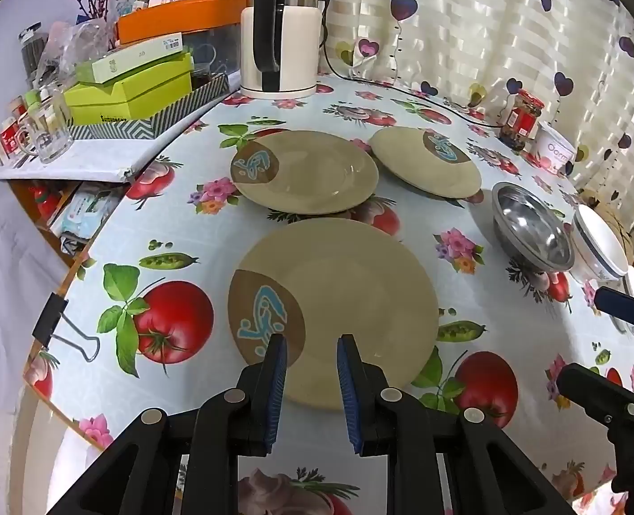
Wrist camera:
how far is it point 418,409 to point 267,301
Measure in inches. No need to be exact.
about 5in
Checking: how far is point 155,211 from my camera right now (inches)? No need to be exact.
about 9in
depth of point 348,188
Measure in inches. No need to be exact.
about 10in
